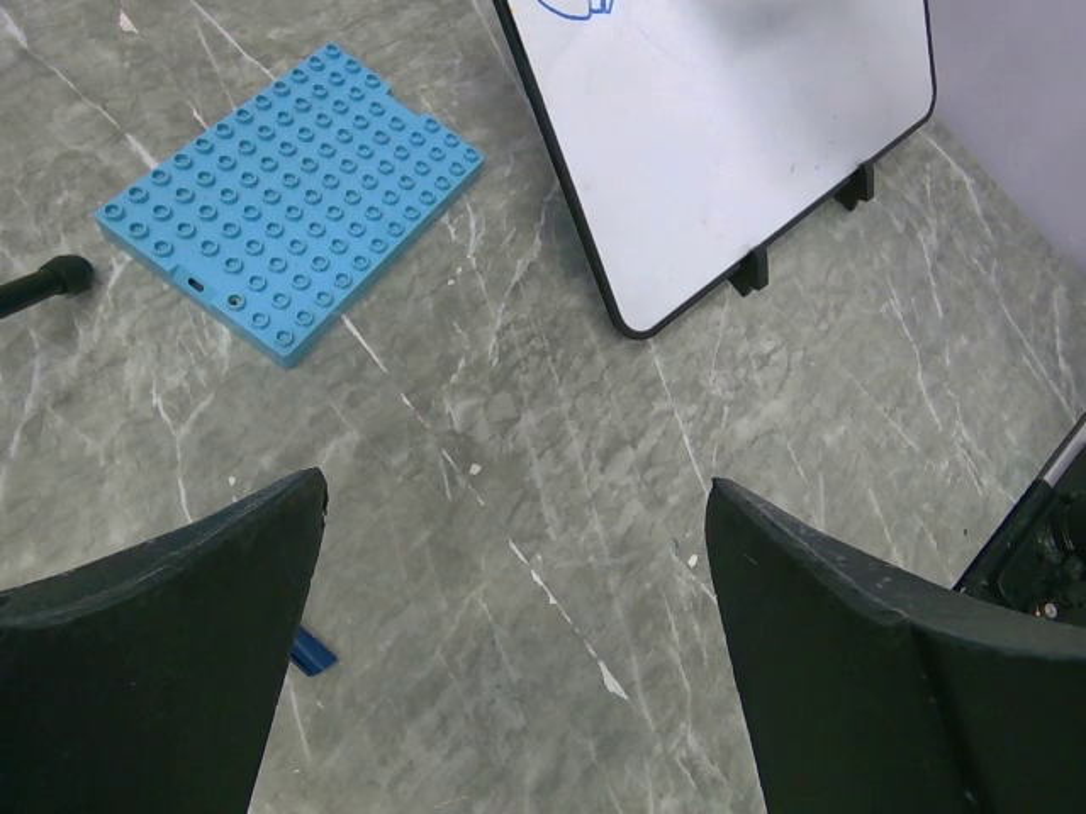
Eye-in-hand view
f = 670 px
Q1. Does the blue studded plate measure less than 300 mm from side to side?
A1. yep

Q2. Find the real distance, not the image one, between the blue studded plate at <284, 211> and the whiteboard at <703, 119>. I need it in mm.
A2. 261 mm

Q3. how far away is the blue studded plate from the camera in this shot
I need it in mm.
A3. 377 mm

